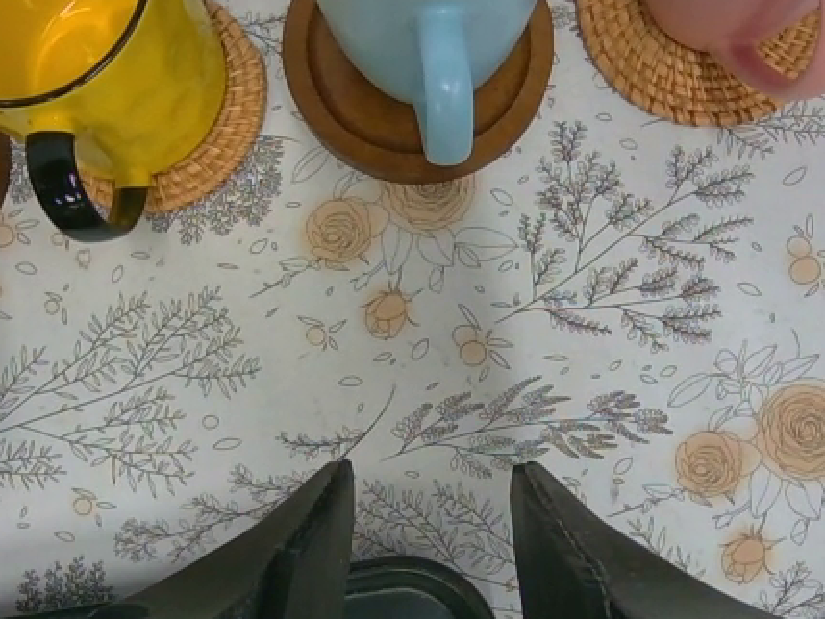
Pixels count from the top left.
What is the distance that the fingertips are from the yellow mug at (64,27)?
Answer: Approximately 26.3 centimetres.
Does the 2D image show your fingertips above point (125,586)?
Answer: Yes.
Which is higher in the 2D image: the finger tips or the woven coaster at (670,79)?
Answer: The woven coaster at (670,79).
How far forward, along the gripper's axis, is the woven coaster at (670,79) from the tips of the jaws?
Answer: About 20.9 centimetres.
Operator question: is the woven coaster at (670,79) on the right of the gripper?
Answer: Yes
